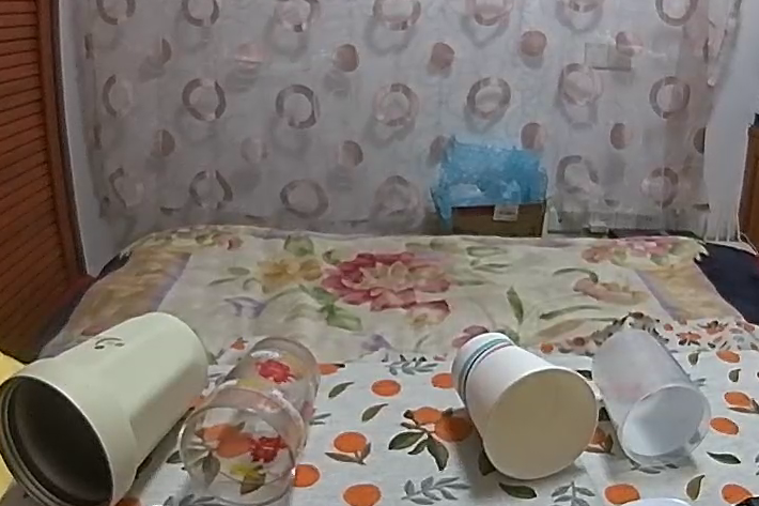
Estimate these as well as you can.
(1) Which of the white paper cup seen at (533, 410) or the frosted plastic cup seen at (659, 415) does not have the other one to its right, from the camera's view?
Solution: the frosted plastic cup
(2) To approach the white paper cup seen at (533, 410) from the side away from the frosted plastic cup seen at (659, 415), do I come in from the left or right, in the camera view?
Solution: left
